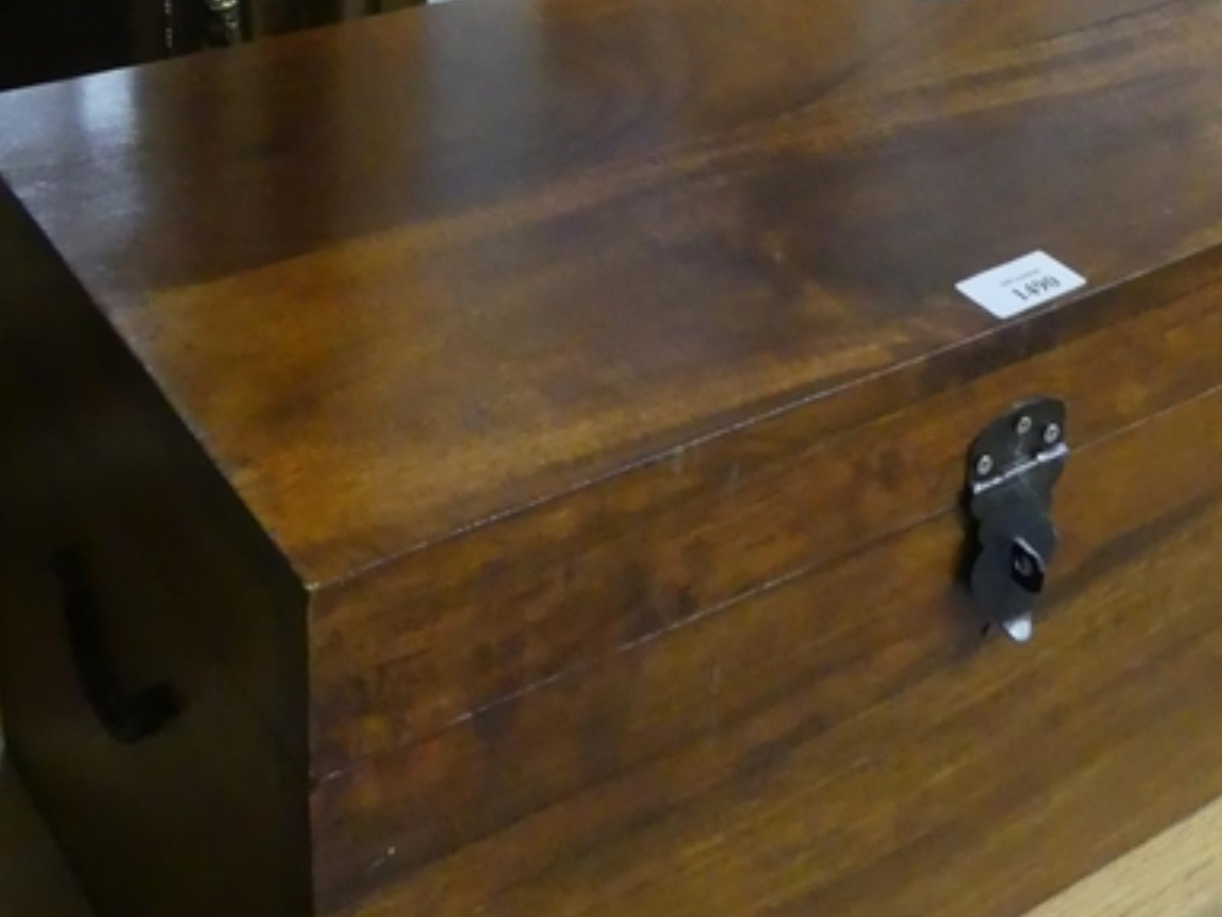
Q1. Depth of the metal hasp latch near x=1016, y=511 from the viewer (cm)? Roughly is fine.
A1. 117

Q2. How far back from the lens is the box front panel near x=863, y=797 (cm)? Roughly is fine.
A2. 121

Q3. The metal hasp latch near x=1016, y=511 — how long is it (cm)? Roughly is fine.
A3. 8

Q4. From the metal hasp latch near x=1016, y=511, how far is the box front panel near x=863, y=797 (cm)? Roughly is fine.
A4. 13

